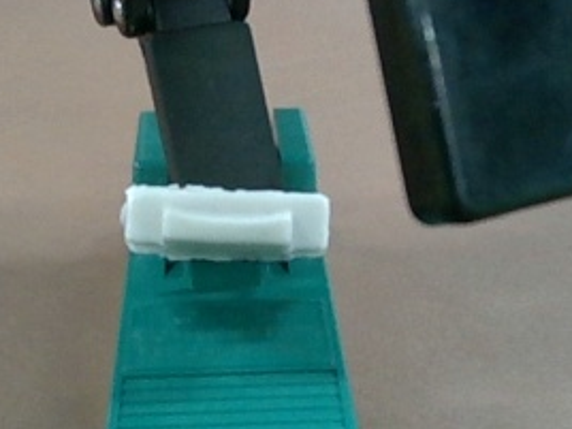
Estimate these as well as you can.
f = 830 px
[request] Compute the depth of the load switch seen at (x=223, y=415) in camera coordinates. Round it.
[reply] Approximately 6 in.
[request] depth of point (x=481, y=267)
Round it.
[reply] Approximately 9 in.
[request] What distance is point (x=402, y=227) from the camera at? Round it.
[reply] Approximately 10 in.
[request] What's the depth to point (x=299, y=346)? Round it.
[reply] Approximately 6 in.
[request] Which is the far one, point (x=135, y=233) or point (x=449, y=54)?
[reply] Point (x=135, y=233).
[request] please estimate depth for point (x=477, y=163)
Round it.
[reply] Approximately 4 in.
